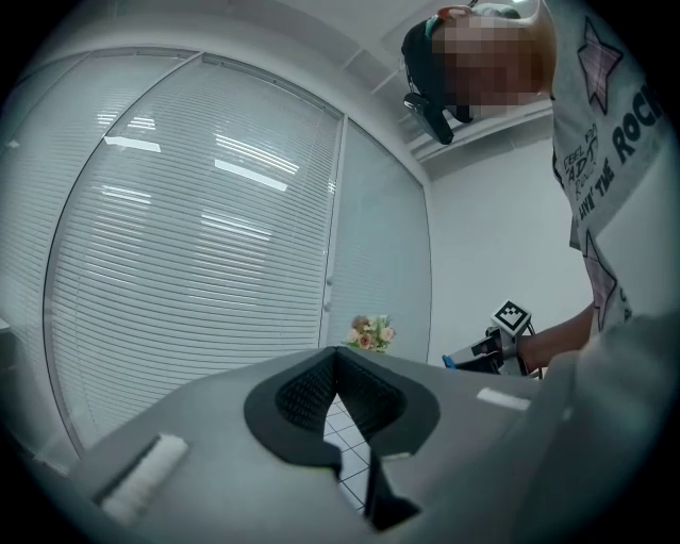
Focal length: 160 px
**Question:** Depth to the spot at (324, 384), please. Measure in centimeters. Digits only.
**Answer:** 8.8

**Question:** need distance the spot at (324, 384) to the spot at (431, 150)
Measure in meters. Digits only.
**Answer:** 2.291

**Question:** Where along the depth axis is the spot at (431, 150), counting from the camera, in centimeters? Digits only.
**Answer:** 145.6

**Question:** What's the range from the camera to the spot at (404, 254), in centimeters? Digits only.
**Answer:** 111.3

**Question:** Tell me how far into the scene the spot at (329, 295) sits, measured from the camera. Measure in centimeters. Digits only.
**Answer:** 66.7

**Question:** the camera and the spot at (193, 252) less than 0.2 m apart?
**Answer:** No

